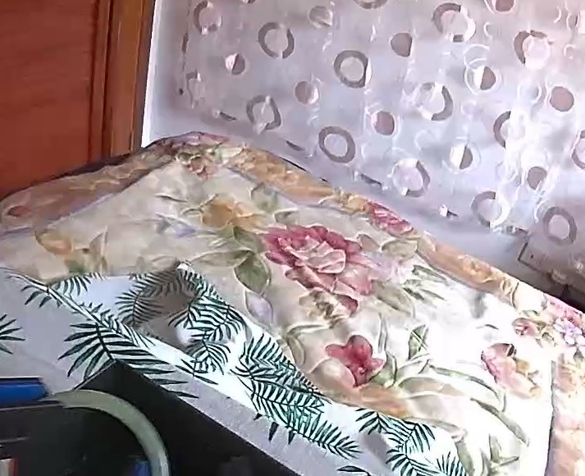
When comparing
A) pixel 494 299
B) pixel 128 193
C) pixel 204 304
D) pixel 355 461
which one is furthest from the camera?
pixel 494 299

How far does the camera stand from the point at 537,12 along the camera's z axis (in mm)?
1554

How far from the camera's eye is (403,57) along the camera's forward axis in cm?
181.8

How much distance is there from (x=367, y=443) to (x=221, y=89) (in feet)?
6.021

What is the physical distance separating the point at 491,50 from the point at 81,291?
1.641 meters

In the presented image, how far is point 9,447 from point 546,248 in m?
2.048

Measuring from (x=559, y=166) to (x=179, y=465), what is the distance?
6.219 feet

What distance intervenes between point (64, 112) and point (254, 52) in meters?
1.081

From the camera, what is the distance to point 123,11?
3.828 ft

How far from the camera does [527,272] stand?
1919mm

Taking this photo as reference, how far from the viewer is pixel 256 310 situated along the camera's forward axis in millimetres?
854

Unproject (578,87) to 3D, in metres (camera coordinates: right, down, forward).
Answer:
(1.062, -0.600, 1.592)

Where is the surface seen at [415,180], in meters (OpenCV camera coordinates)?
(0.496, -0.240, 1.989)

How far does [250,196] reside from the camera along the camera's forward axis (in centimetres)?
124.4

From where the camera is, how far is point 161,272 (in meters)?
0.877

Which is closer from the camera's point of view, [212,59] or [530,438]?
[530,438]

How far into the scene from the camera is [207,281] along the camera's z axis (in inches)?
35.15

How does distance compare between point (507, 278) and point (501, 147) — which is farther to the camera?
point (501, 147)

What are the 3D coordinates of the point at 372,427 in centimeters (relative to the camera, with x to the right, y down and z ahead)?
(11.0, 23.8, 61.7)

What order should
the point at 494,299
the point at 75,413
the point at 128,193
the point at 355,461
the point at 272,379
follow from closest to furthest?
the point at 75,413 → the point at 355,461 → the point at 272,379 → the point at 128,193 → the point at 494,299

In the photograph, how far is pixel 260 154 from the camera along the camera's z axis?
1419mm

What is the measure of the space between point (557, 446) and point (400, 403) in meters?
0.325

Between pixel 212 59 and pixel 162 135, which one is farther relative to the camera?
pixel 162 135
